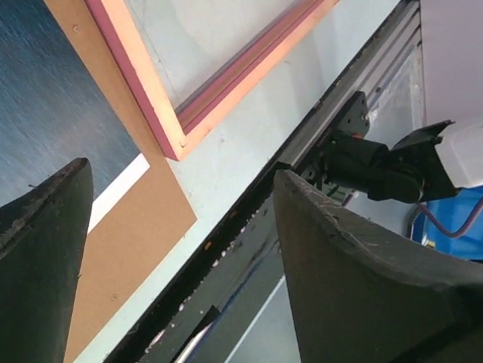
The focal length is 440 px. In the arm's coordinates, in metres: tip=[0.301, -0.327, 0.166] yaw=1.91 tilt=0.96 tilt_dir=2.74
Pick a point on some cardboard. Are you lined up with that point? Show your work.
Cardboard: pixel (148, 222)
Going straight down, the gripper lands at: (3, 112)
Gap right in the image ≈ 0.110 m
Gap up in the image ≈ -0.110 m
Image right, in the arm's axes = (cos(yaw), sin(yaw)) = (cos(1.91), sin(1.91)) = (-0.333, 0.943)
Image up, in the arm's axes = (-sin(yaw), cos(yaw)) = (-0.943, -0.333)
Move = gap right × image right + gap up × image up = 0.110 × (-0.333, 0.943) + (-0.110) × (-0.943, -0.333) = (0.067, 0.140) m
Target = tip + move = (0.301, -0.327) + (0.067, 0.140) = (0.368, -0.187) m
Distance to move = √(0.067² + 0.140²) = 0.155 m
Lined up (within 0.02 m)? 0.155 ≥ 0.02, so no
